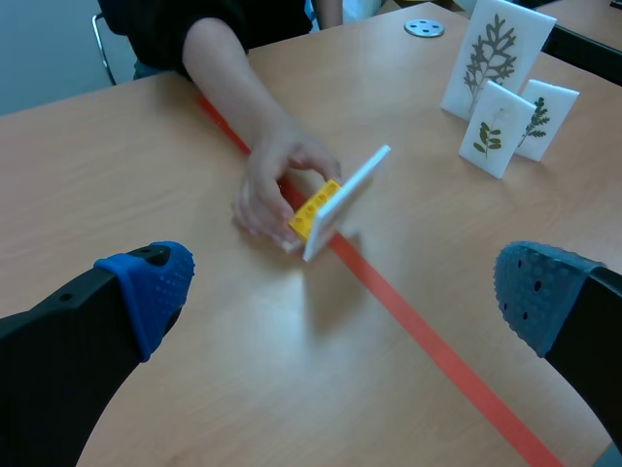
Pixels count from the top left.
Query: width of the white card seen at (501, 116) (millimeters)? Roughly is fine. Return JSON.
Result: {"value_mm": 60}
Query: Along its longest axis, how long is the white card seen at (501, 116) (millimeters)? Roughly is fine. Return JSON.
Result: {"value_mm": 93}
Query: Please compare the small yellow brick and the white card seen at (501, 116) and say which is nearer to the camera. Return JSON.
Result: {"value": "small yellow brick"}
